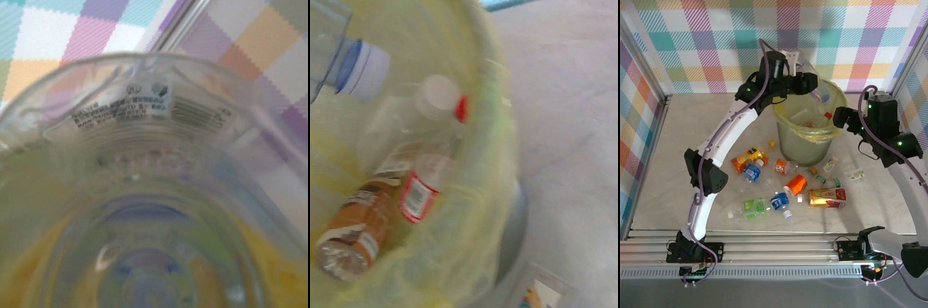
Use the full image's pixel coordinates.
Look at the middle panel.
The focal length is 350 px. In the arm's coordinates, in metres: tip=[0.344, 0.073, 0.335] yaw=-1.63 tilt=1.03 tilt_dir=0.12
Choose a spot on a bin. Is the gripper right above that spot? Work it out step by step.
Bin: pixel (487, 168)
Where the gripper would land: (552, 304)
Error right in the picture ≈ -0.006 m
Error up in the picture ≈ 0.043 m
Picture right, in the arm's axes = (cos(yaw), sin(yaw)) = (cos(-1.63), sin(-1.63)) = (-0.059, -0.998)
Picture up, in the arm's axes = (-sin(yaw), cos(yaw)) = (0.998, -0.059)
Move = error right × picture right + error up × picture up = -0.006 × (-0.059, -0.998) + 0.043 × (0.998, -0.059) = (0.043, 0.003) m
Goal = tip + move = (0.344, 0.073) + (0.043, 0.003) = (0.387, 0.076) m
Length of the move = √(0.043² + 0.003²) = 0.043 m
Lined up (within 0.02 m)? 0.043 ≥ 0.02, so no
